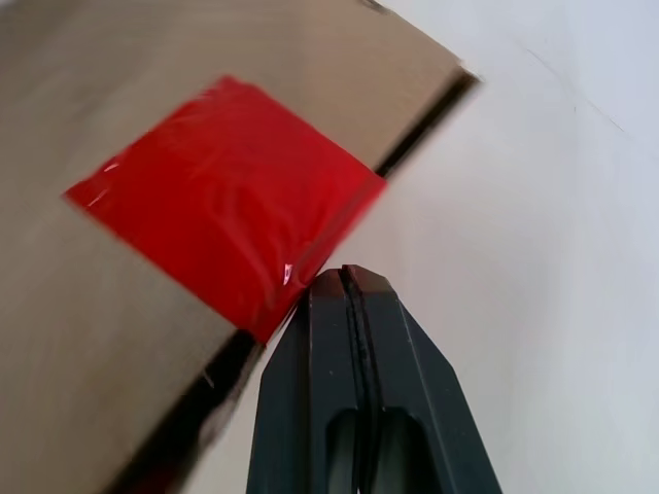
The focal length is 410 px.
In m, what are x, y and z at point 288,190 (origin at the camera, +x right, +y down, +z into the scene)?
(-0.008, -0.013, 0.094)

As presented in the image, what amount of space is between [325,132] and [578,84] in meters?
0.18

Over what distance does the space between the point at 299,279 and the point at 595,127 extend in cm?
20.1

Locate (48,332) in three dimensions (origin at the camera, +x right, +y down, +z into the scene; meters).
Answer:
(-0.055, 0.017, 0.080)

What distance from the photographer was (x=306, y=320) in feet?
0.24

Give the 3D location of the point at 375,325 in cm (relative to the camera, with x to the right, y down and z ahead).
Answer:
(0.9, 1.3, 6.9)

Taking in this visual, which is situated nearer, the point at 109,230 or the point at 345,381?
the point at 345,381

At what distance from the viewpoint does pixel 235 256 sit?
0.09m

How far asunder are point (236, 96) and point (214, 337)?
0.201 ft

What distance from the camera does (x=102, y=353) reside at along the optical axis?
7.9 centimetres

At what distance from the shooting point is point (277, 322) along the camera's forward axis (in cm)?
7.9

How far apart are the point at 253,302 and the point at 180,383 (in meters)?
0.02

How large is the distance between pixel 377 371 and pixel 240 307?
3.2 cm

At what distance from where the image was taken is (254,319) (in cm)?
8.0

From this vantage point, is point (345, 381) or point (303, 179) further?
point (303, 179)

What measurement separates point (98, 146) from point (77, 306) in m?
0.04

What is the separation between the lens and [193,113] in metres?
0.10

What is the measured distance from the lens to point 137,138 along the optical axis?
0.10m

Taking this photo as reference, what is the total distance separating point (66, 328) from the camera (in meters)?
0.08

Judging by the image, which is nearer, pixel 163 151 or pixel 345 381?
pixel 345 381

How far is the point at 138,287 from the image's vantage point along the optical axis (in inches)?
3.30
